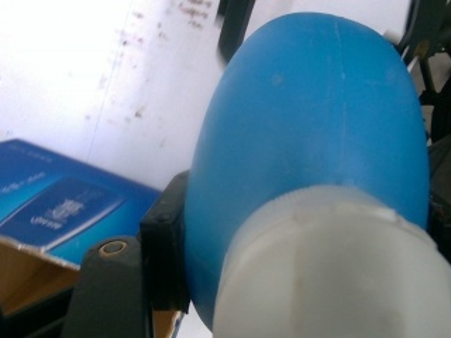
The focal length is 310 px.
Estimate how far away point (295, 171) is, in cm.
7.5
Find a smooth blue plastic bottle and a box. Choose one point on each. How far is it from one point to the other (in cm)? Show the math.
Smooth blue plastic bottle: pixel (314, 123), depth ≈ 7.6 cm
Box: pixel (47, 204), depth ≈ 26.5 cm
Gap across the image ≈ 20.3 cm
Depth gap = 26.5 - 7.6 = 18.9 cm
Straight-line distance = √(gap across the image² + depth gap²) = √(20.3² + 18.9²) = 27.7 cm
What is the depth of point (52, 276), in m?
0.31
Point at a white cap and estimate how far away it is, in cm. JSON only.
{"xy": [337, 271], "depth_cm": 5.6}
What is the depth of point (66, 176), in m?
0.32
